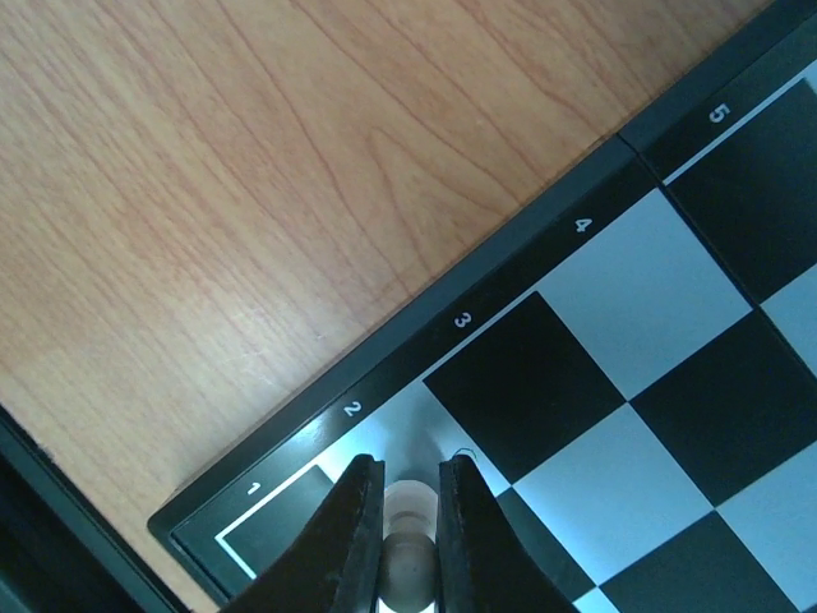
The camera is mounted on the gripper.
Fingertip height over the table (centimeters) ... 3.4
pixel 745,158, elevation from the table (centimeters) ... 1.6
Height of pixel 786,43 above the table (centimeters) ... 1.6
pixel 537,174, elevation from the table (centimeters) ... 0.0
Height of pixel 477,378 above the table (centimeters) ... 1.6
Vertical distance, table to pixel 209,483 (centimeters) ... 1.5
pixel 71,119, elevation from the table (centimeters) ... 0.0
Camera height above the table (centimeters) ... 12.3
